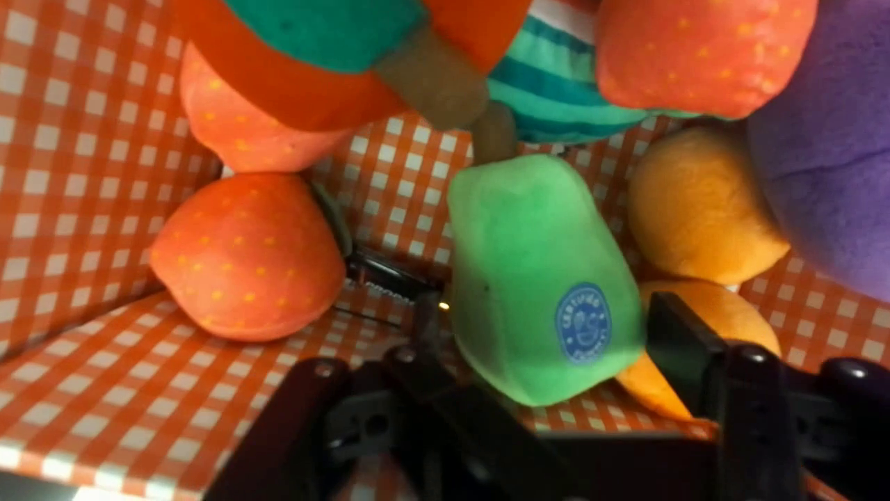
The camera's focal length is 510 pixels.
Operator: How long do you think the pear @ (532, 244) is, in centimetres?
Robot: about 8 centimetres
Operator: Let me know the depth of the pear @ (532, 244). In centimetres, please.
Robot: about 15 centimetres
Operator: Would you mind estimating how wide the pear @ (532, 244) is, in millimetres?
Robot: about 52 millimetres
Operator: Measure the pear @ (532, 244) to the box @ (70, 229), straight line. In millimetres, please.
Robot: about 121 millimetres
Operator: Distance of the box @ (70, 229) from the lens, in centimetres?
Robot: about 13 centimetres
